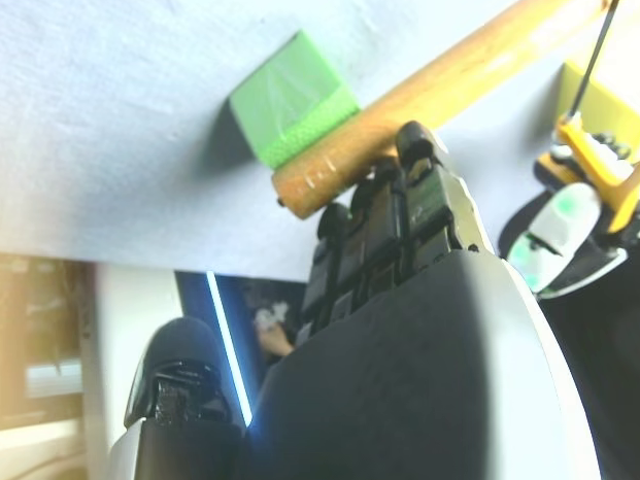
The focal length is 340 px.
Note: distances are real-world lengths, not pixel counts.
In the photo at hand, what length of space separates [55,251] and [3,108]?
11.8 centimetres

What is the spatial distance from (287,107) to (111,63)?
0.089 m

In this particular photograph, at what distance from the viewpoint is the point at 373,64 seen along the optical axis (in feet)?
0.767

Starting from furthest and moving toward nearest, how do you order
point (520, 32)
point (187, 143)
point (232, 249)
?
1. point (232, 249)
2. point (187, 143)
3. point (520, 32)

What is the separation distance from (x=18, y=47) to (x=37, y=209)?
106 mm

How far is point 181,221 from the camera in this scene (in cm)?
28.8

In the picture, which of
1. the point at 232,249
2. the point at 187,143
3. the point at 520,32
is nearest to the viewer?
the point at 520,32

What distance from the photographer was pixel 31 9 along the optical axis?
151mm

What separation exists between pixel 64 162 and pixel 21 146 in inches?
0.83

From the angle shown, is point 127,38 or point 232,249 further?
point 232,249

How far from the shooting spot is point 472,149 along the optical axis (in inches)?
14.20

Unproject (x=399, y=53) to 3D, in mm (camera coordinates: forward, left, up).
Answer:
(234, -54, 127)

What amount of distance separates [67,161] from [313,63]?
156 millimetres

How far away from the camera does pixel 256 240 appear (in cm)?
35.0

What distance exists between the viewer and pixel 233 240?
13.18 inches

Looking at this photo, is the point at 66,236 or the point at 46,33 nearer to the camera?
the point at 46,33

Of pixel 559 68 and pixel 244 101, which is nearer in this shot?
pixel 244 101

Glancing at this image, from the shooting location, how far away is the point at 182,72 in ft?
0.641

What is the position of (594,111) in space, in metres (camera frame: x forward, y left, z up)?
(0.307, -0.259, 0.122)

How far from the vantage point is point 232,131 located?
0.237 meters

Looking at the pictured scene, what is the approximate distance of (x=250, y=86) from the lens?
0.672 feet

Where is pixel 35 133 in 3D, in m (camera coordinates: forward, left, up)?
(0.192, 0.153, 0.057)

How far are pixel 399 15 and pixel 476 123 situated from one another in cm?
15.8
